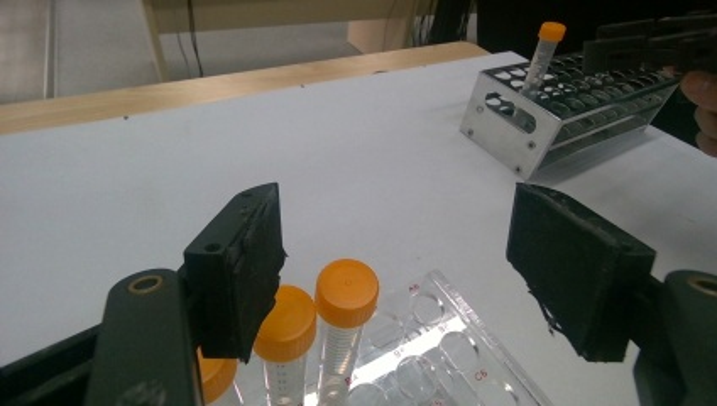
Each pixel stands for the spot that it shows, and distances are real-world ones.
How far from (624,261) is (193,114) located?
0.405m

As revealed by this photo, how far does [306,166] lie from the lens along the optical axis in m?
0.347

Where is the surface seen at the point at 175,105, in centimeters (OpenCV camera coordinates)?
(-21.3, -11.3, 42.8)

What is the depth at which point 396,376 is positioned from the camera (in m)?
0.149

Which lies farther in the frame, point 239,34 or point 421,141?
point 239,34

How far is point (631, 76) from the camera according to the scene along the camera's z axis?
1.335ft

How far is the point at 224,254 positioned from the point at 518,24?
1.512 m

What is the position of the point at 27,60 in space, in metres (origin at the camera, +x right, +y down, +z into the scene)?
(-1.590, -0.686, 1.761)

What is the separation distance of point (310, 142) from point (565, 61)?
312 mm

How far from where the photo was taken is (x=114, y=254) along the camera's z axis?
25.3cm

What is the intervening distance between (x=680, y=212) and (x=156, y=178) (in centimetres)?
49.6

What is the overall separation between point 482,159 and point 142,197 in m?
0.323

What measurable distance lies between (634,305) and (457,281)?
206 mm

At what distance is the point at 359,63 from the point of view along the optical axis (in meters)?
0.572

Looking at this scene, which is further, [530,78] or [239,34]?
[239,34]

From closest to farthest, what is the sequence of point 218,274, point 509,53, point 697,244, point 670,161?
1. point 218,274
2. point 697,244
3. point 670,161
4. point 509,53

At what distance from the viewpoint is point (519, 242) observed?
0.101 metres

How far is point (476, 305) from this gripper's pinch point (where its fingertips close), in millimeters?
175

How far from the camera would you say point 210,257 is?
0.214 feet

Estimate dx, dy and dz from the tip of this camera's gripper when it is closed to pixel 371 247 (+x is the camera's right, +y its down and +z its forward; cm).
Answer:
(0.1, 2.9, 17.2)

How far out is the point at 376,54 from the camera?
60.2 centimetres

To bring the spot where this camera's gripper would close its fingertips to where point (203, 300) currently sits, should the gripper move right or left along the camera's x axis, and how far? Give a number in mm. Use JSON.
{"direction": "left", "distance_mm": 39}

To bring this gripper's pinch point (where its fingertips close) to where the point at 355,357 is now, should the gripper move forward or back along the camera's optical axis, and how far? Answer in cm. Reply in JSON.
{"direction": "forward", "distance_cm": 3.1}

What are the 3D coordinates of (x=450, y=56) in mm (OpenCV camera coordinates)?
(162, -251, 630)

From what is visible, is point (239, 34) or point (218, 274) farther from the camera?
point (239, 34)

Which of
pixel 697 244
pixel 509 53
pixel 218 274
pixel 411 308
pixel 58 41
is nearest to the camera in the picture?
pixel 218 274

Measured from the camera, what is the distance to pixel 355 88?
47.0cm
